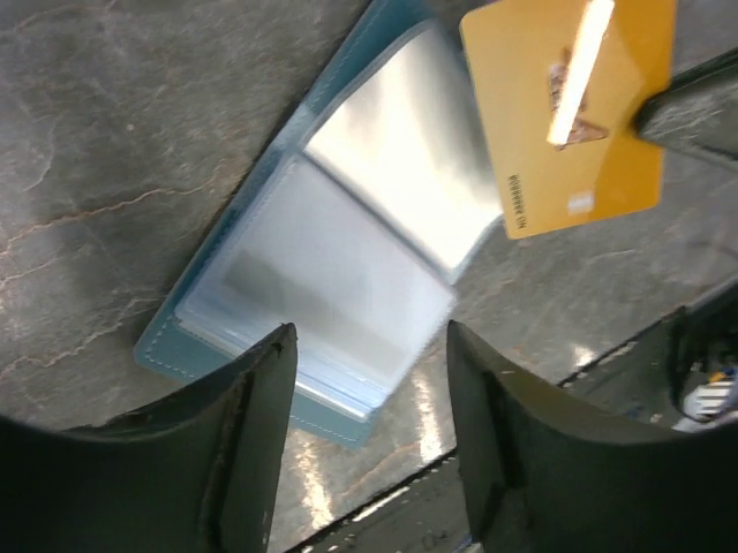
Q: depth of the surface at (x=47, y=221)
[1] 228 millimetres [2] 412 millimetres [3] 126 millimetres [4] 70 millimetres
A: [3]
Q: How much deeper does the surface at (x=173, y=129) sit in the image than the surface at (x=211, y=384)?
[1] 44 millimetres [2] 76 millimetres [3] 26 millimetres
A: [1]
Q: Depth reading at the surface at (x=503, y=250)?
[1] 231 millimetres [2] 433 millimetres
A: [1]
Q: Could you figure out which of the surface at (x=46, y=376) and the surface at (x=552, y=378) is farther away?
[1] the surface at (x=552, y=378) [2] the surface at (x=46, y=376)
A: [1]
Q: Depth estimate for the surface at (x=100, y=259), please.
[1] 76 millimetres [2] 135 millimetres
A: [2]
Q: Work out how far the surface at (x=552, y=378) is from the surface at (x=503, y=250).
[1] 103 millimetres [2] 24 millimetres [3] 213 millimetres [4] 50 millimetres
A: [1]
